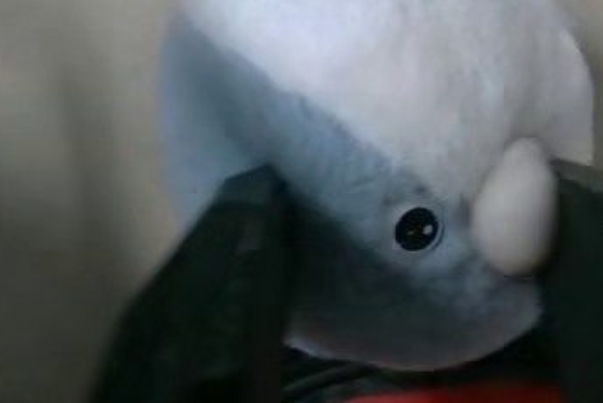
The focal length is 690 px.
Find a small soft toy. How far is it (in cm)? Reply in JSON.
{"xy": [365, 49], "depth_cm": 8.6}
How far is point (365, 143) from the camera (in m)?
0.083
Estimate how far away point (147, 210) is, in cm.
15.3
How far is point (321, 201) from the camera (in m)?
0.086
